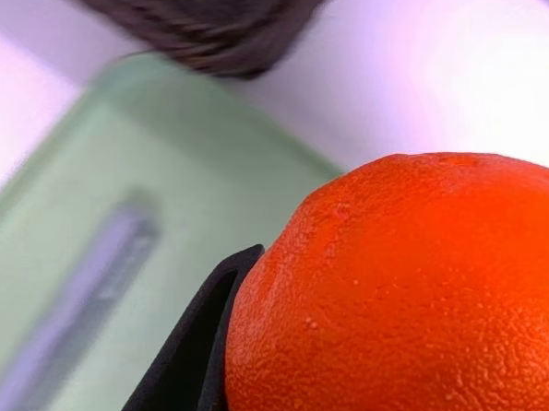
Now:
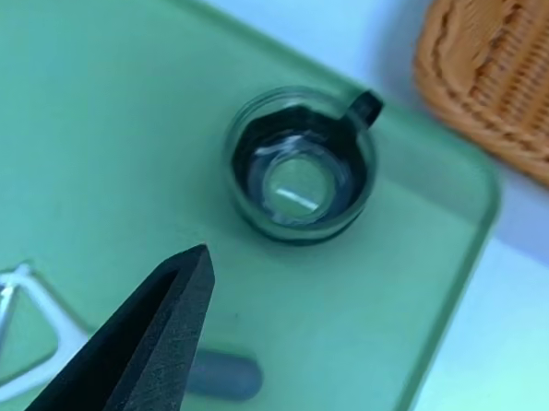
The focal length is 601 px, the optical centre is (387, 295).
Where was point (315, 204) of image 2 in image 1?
out of view
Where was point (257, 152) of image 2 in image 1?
hidden
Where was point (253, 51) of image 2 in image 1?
hidden
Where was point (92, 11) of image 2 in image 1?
[289, 211]
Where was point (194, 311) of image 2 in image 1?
on the gripper
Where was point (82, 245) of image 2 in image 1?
out of view
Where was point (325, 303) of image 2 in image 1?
out of view
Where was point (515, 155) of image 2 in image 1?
out of view
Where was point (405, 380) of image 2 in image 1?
out of view
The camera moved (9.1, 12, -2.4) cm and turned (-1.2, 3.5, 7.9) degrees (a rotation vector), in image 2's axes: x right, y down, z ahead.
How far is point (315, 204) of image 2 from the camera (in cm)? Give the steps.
Same point in image 1: out of view, so can't triangulate
Depth by eye ≈ 34.5 cm
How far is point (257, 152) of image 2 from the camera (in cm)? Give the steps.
Same point in image 1: hidden, so can't triangulate
Depth by eye ≈ 32.6 cm
